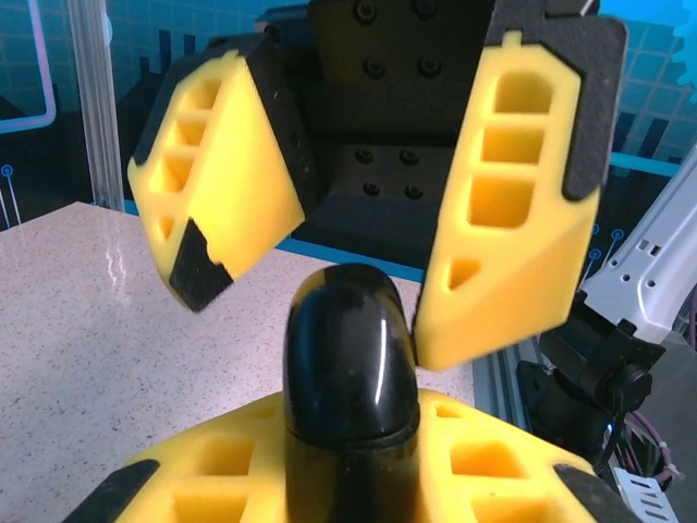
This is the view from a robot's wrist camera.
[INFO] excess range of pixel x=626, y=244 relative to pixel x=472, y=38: 25.3 centimetres
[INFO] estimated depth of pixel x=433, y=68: 11.6 centimetres
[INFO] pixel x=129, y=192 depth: 81.6 centimetres
